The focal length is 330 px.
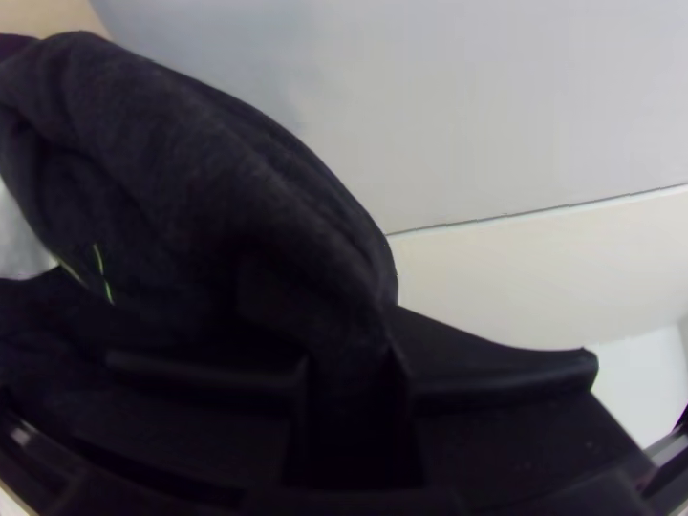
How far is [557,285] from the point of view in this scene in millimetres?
657

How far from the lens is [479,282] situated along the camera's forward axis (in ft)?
2.20

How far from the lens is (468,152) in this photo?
0.39 meters

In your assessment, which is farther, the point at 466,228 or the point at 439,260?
the point at 439,260

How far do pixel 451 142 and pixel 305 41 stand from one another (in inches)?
8.64

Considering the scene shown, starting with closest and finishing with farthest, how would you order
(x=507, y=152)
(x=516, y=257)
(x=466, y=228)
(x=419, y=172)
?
(x=507, y=152) < (x=419, y=172) < (x=466, y=228) < (x=516, y=257)

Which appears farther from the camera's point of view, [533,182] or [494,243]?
[494,243]

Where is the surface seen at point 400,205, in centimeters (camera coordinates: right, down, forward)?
(8.8, -8.0, 50.1)

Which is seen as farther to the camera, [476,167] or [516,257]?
[516,257]

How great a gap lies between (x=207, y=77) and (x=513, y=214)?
1.629 feet

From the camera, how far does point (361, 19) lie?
0.26 meters

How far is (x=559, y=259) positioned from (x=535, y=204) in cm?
20.0

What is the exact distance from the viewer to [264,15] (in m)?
0.26

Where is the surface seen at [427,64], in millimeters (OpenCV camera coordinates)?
(89, -204, 298)

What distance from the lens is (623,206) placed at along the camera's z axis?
0.42m

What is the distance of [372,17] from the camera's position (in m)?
0.26

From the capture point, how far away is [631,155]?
33.1 cm

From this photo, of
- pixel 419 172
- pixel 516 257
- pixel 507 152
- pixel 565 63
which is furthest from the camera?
pixel 516 257

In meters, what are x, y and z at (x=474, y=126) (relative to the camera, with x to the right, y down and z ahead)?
(0.161, -0.159, 0.358)

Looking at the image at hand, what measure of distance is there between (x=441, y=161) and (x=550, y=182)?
180 mm

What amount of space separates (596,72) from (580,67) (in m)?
0.03

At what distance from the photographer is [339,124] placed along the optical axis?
0.38 metres

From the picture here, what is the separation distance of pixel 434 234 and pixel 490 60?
1.036ft
